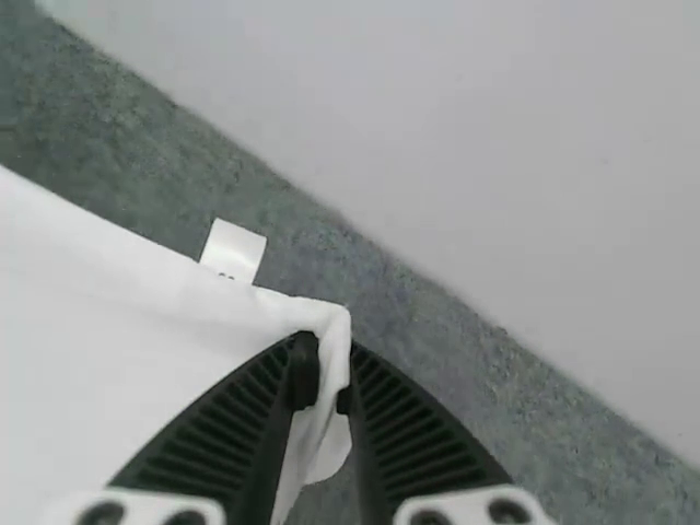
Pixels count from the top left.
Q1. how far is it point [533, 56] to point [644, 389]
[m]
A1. 0.285 m

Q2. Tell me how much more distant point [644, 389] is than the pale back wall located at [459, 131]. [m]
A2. 0.102 m

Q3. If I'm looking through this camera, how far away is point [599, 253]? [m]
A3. 0.313 m

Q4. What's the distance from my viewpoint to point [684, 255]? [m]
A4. 0.290 m

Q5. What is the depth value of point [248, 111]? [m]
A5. 0.314 m

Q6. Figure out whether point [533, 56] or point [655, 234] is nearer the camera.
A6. Point [533, 56]

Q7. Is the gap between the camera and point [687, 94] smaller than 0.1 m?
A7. No

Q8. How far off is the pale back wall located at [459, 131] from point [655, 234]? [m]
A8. 0.128 m

